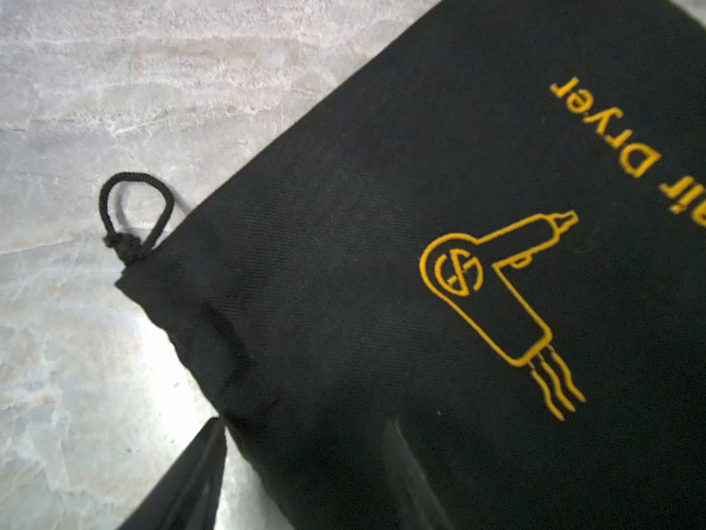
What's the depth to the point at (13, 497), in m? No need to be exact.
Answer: Depth: 0.09 m.
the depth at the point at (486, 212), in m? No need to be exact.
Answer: I'd say 0.12 m.
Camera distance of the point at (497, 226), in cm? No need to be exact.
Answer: Close to 12 cm.
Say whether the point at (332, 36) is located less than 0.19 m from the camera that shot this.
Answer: Yes.
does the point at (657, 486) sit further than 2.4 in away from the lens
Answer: Yes.
